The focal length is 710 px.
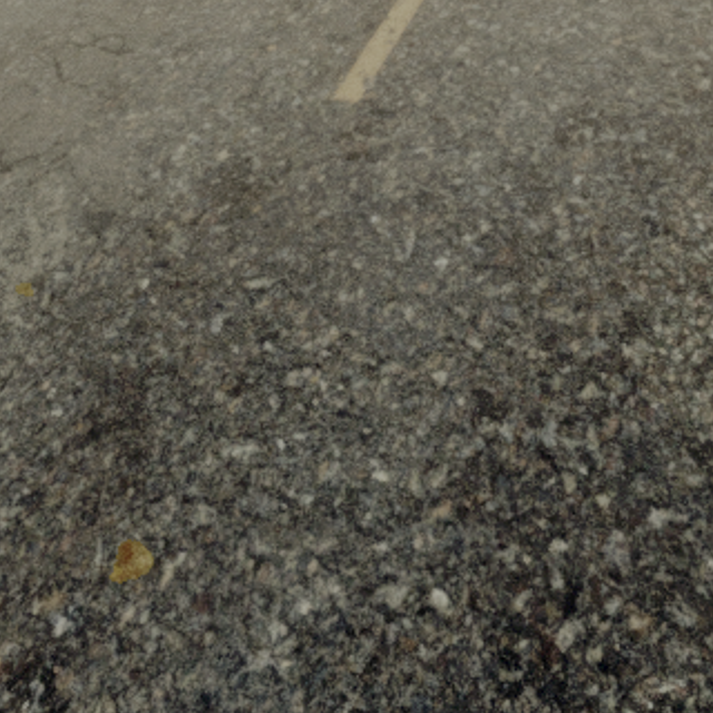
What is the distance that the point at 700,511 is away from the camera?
2.90 m

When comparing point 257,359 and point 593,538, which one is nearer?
point 593,538

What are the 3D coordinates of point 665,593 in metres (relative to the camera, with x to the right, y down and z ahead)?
(1.11, 0.86, 2.73)

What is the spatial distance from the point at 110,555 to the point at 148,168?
2.36m

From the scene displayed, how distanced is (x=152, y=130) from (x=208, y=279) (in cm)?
137

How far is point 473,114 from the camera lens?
4.24 meters

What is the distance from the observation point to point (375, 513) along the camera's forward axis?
9.54 ft

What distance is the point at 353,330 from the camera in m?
3.41

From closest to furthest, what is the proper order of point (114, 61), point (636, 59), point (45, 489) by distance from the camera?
point (45, 489), point (636, 59), point (114, 61)

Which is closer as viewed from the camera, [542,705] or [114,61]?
[542,705]

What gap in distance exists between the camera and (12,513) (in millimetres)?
2957

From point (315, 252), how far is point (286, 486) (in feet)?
4.27

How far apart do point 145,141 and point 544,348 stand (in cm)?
271

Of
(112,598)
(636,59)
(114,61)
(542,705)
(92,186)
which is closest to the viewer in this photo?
(542,705)

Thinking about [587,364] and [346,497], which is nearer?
[346,497]

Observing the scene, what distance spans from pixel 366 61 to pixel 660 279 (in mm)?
2334

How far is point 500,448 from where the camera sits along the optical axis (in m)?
3.05

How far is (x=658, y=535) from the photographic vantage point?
285 cm

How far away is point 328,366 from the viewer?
3.30 meters

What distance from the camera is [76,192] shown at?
4.09 m

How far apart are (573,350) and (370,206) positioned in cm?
132

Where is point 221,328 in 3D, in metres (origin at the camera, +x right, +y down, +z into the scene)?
(-0.67, -0.14, 3.45)

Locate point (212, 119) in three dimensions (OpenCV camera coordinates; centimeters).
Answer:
(-92, -149, 438)
